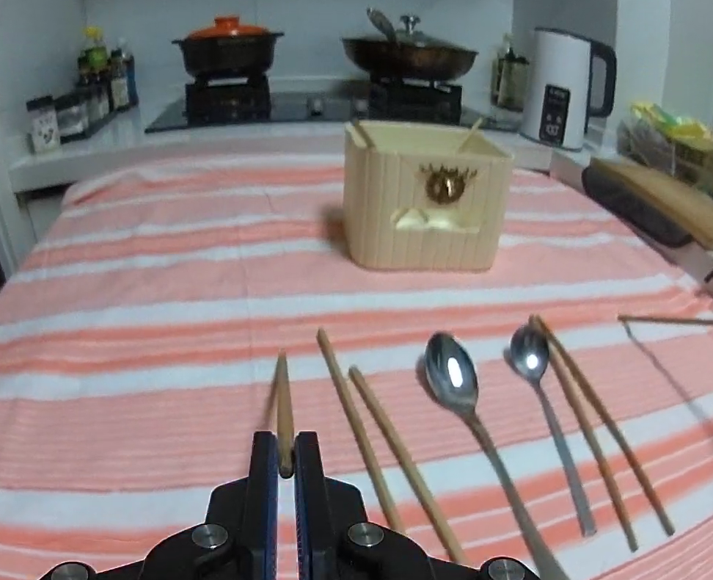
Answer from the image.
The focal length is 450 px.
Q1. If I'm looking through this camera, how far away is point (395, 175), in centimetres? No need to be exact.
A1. 41 centimetres

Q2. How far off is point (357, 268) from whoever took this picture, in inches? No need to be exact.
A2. 18 inches

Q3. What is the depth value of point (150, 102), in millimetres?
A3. 1102 millimetres

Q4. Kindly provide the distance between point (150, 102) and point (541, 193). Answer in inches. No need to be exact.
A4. 40 inches

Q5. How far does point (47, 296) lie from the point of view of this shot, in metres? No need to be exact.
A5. 0.38 metres

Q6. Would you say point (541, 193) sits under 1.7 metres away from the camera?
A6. Yep

